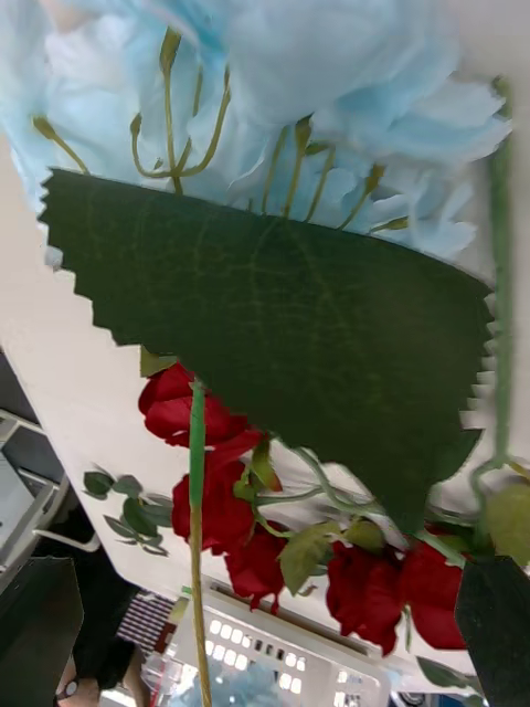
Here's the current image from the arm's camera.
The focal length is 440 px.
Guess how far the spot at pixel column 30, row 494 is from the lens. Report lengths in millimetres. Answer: 3529 millimetres
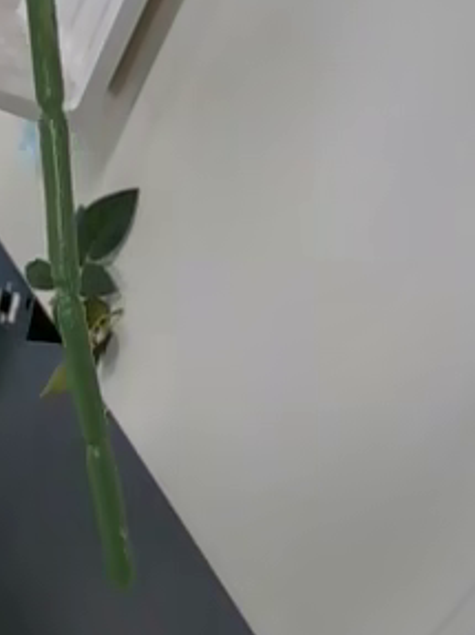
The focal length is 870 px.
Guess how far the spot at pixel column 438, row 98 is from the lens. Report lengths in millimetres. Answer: 517 millimetres
